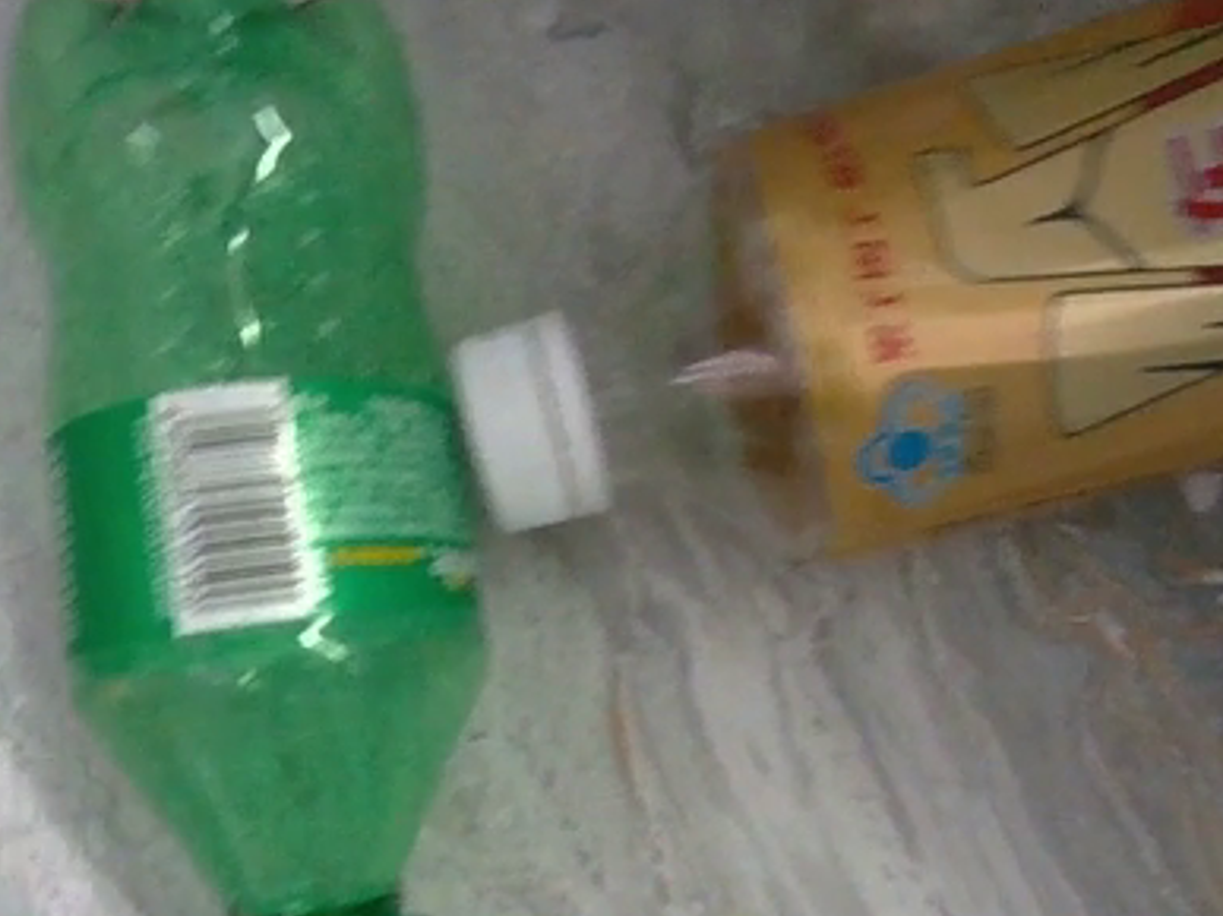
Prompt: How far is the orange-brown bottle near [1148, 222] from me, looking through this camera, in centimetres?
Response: Estimated at 15.3 centimetres.

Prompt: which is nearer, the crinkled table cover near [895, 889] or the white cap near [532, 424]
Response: The white cap, I think.

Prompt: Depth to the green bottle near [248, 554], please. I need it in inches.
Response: Maybe 6.2 inches.

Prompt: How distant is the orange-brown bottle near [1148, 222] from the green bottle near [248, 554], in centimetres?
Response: Approximately 12.0 centimetres.

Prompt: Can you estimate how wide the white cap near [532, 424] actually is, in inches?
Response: Looks like 0.7 inches.

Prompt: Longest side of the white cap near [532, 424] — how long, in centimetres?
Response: around 2.9 centimetres

